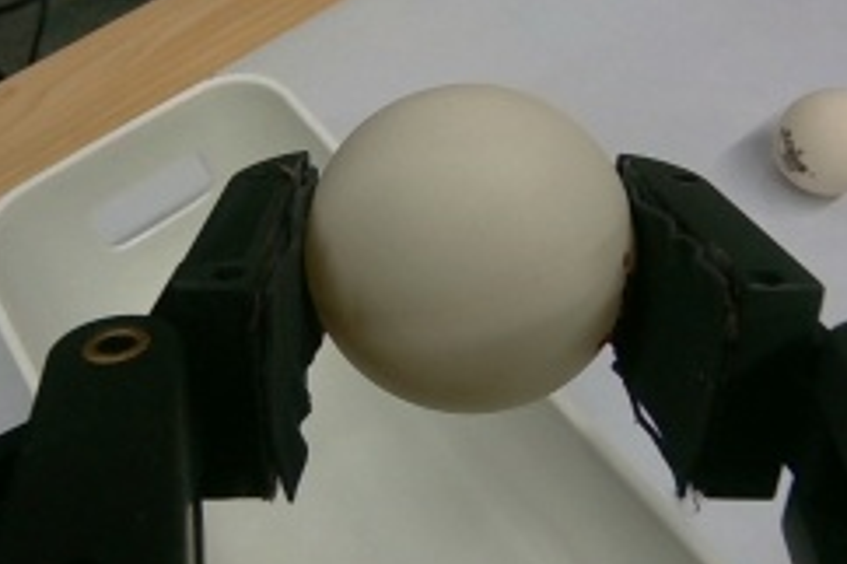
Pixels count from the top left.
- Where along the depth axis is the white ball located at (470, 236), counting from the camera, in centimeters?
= 8.5
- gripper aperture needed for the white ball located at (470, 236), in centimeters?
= 3.8
